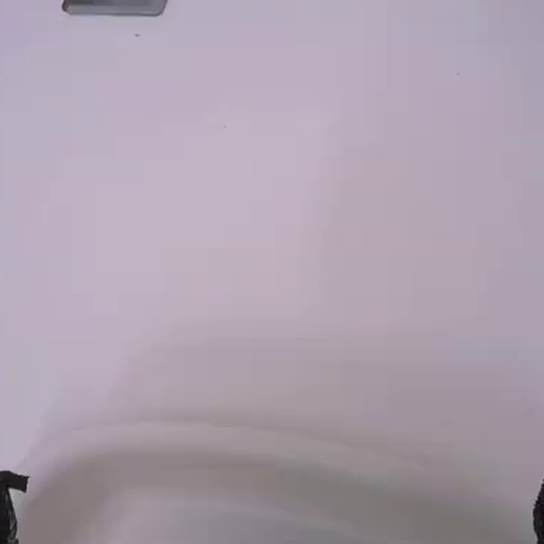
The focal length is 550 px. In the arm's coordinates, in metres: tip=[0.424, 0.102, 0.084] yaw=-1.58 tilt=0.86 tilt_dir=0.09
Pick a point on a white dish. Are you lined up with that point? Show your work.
White dish: pixel (246, 449)
Where the gripper would land if lowered straight down: (320, 518)
Gap right in the picture ≈ -0.020 m
Gap up in the picture ≈ 0.021 m
Picture right, in the arm's axes = (cos(yaw), sin(yaw)) = (cos(-1.58), sin(-1.58)) = (-0.009, -1.000)
Picture up, in the arm's axes = (-sin(yaw), cos(yaw)) = (1.000, -0.009)
Move = gap right × picture right + gap up × picture up = -0.020 × (-0.009, -1.000) + 0.021 × (1.000, -0.009) = (0.021, 0.020) m
Target = tip + move = (0.424, 0.102) + (0.021, 0.020) = (0.445, 0.122) m
Distance to move = √(0.021² + 0.020²) = 0.029 m
Lined up (within 0.02 m)? 0.029 ≥ 0.02, so no
